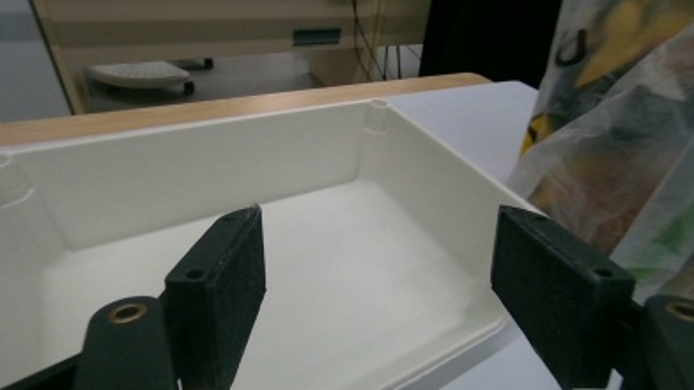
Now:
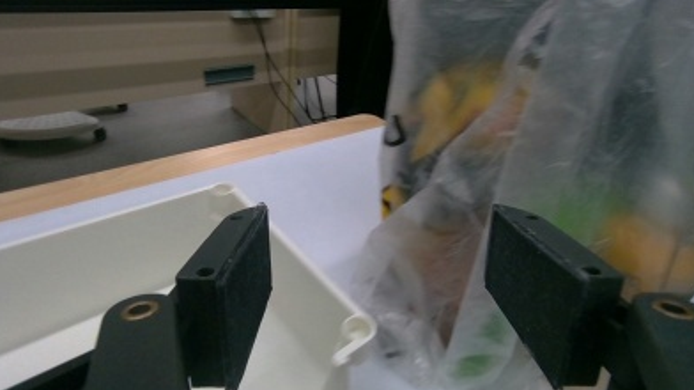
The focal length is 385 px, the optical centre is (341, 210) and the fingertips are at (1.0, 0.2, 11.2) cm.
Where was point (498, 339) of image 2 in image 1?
[673, 248]
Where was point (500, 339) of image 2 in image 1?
[675, 248]
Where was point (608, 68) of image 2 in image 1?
out of view
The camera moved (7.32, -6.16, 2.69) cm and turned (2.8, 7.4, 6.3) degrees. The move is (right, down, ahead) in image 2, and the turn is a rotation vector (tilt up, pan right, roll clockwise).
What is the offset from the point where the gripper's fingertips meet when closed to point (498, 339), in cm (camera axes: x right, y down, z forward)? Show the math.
Same point in image 1: (673, 248)
Lens distortion: small
With the camera's turn undone = (673, 248) rotated by (-2.8, -7.4, -6.3) degrees = (598, 232)
Disparity in y = 232 − 339 = -107 px
Pixels from centre = 232 − 210 = 22 px
Depth = (focal length × move down − pixels from centre × move ahead) ÷ disparity = (385 × (-6.16) − 22 × 2.69) ÷ (-107) = (-2371.6 − 59.18) ÷ (-107) = -2430.78 ÷ (-107) = 22.7 cm
Right of the camera = (x − centre x) × depth ÷ focal length = (498 − 341) × 22.7 ÷ 385 = 9.3 cm
Down from the camera = (y − centre y) × depth ÷ focal length = (339 − 210) × 22.7 ÷ 385 = 7.6 cm
From the fingertips = (right, down, depth) − fingertips = (9.3, 7.6, 22.7) − (1.0, 0.2, 11.2) = (8.3, 7.4, 11.5) cm
Between the fingers? no
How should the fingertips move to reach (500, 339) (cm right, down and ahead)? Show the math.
Same point in image 1: (675, 248)
Lens distortion: small
With the camera's turn undone = (675, 248) rotated by (-2.8, -7.4, -6.3) degrees = (600, 232)
Disparity in y = 232 − 339 = -107 px
Pixels from centre = 232 − 210 = 22 px
Depth = (focal length × move down − pixels from centre × move ahead) ÷ disparity = (385 × (-6.16) − 22 × 2.69) ÷ (-107) = (-2371.6 − 59.18) ÷ (-107) = -2430.78 ÷ (-107) = 22.7 cm
Right of the camera = (x − centre x) × depth ÷ focal length = (500 − 341) × 22.7 ÷ 385 = 9.4 cm
Down from the camera = (y − centre y) × depth ÷ focal length = (339 − 210) × 22.7 ÷ 385 = 7.6 cm
From the fingertips = (right, down, depth) − fingertips = (9.4, 7.6, 22.7) − (1.0, 0.2, 11.2) = (8.4, 7.4, 11.5) cm
Between the fingers? no
